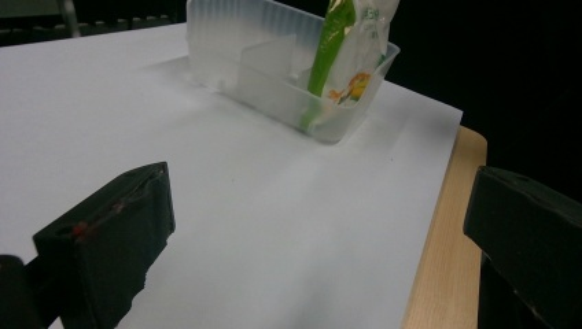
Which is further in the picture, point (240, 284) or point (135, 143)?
point (135, 143)

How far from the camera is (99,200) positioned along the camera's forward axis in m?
0.065

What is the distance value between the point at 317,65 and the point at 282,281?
23.0 cm

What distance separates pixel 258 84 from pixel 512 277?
298 mm

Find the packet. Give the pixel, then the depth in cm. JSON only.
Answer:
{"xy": [343, 55], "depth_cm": 30.8}

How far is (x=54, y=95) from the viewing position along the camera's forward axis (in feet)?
0.983

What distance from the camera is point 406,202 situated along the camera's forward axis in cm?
28.5

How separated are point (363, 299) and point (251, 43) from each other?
0.392 m

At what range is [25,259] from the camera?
0.173 meters

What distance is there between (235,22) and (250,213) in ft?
1.020

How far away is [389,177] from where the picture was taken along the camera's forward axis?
0.308 meters

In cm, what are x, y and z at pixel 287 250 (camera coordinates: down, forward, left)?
(6.2, 21.5, 0.3)

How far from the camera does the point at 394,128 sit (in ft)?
1.304

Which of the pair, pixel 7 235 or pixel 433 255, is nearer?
pixel 7 235

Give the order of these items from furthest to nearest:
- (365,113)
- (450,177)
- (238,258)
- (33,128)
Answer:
(365,113), (450,177), (33,128), (238,258)

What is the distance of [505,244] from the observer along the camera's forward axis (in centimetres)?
6.6

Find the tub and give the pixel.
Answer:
(275, 76)

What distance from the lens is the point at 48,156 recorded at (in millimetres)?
236

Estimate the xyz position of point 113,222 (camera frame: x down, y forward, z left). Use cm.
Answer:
(1.2, 6.2, 3.7)
